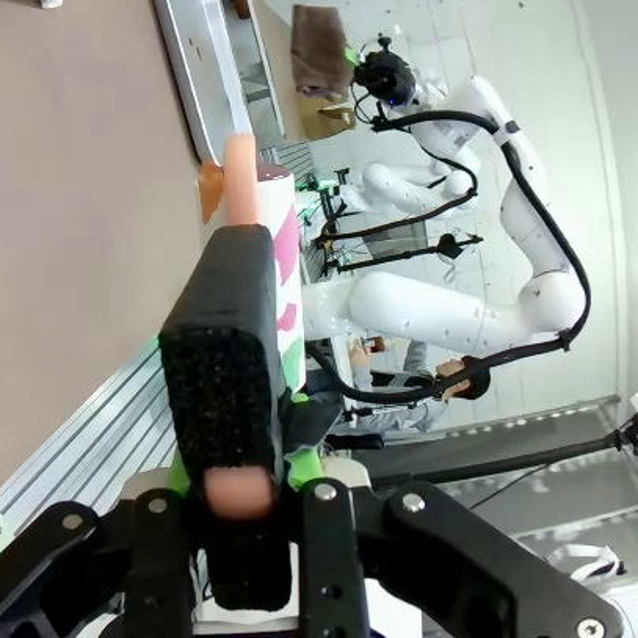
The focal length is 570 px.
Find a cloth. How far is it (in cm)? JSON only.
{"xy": [322, 69], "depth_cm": 86.5}
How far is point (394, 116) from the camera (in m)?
1.030
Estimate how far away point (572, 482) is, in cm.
341.2
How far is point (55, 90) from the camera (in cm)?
48.9
